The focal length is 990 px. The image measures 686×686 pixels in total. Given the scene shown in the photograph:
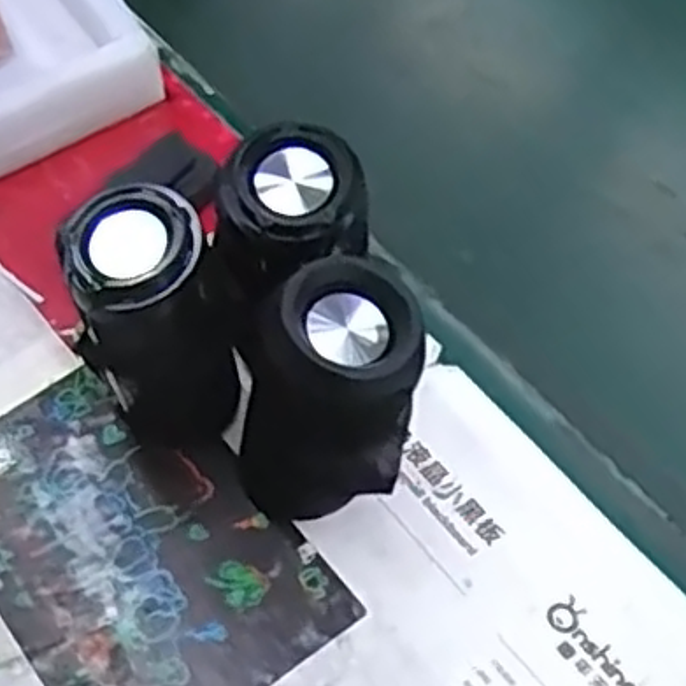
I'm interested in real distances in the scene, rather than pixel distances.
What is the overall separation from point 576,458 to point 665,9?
1.07m

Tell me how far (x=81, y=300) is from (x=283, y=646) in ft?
0.63

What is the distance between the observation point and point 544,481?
0.53 meters

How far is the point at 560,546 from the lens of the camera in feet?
1.66

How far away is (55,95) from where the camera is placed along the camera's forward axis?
0.60 meters

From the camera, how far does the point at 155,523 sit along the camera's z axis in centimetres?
49.3

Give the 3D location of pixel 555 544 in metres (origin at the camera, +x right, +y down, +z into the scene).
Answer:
(0.104, 0.102, 0.507)

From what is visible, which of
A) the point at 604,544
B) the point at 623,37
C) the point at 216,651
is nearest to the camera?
the point at 216,651

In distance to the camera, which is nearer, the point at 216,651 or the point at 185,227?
the point at 185,227

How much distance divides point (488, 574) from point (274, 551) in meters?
0.10

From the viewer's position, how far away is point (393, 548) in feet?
1.62

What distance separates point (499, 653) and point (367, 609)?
0.210ft

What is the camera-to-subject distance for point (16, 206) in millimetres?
611

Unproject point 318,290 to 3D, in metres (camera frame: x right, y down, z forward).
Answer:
(-0.011, -0.021, 0.399)

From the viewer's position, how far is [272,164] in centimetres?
43.6

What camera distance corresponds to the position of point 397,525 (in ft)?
1.63

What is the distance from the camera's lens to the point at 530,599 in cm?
48.8

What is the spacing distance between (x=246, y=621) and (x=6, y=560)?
12.6 centimetres

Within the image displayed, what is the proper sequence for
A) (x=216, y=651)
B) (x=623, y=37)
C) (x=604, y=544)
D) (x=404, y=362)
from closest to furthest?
(x=404, y=362) < (x=216, y=651) < (x=604, y=544) < (x=623, y=37)

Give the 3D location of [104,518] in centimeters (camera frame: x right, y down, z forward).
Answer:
(-12.2, 9.0, 49.2)

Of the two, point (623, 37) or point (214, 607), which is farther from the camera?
point (623, 37)

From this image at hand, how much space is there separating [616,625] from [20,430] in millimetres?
317
